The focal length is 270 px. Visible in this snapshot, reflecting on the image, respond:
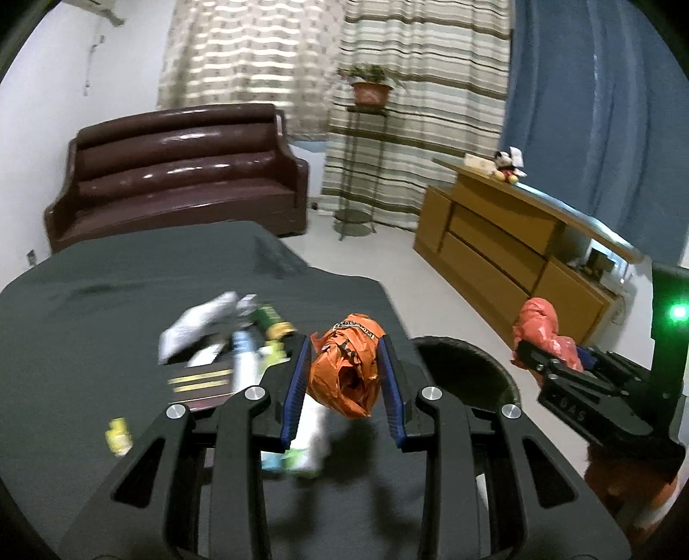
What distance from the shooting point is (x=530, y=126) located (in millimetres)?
1162

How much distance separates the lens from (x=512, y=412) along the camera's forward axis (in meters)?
0.062

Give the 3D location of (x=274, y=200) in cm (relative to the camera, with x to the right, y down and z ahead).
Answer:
(-46.7, -50.5, 163.2)

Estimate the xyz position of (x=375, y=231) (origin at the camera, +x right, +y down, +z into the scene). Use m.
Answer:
(0.230, -0.370, 2.070)

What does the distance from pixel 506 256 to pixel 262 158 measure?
180.2 cm

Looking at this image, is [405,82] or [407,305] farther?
[405,82]

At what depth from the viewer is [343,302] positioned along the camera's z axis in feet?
1.028

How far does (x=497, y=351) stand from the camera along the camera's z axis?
1057mm

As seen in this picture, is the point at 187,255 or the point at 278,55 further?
the point at 278,55

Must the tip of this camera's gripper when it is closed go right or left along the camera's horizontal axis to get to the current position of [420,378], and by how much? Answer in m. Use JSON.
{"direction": "right", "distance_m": 0.027}

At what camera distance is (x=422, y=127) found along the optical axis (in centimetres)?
169.5

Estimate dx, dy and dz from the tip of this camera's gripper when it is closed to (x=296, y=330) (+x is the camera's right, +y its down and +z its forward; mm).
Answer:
(-51, 19, 135)

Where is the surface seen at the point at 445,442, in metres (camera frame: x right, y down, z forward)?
(0.025, 0.041, 0.055)

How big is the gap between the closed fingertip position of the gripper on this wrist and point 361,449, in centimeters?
9.5

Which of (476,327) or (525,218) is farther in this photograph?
(476,327)

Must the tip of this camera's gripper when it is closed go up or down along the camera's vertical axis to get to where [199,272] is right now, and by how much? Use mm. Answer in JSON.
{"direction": "up", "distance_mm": 43}

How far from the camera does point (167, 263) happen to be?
36.8 cm

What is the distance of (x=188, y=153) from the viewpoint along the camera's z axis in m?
1.603

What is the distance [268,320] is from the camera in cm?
23.7

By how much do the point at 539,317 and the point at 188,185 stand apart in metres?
2.072

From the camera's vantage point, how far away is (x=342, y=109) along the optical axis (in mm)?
1853

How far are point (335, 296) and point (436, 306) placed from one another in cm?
111.9

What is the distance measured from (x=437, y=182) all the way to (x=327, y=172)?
36.23 inches

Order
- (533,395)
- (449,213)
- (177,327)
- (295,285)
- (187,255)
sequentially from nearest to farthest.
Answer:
(177,327), (295,285), (187,255), (533,395), (449,213)

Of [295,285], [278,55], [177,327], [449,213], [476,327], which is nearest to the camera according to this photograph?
[177,327]

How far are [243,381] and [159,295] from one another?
0.661ft

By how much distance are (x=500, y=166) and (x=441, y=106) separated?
0.772 metres
